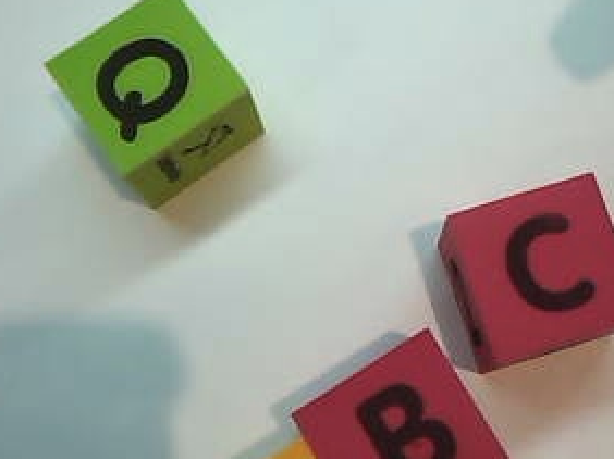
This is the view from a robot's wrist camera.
Input: Does the width of the lime-green cube located at 166,107 exceed 100 mm? Format: JSON
Output: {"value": false}
Input: Against the lime-green cube located at 166,107, is the magenta-red foam cube located at 543,286 down or up in the picture? Format: JSON
Output: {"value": "down"}
Input: To reach the lime-green cube located at 166,107, does the magenta-red foam cube located at 543,286 need to go left or right, judging by the image? Format: JSON
Output: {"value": "left"}
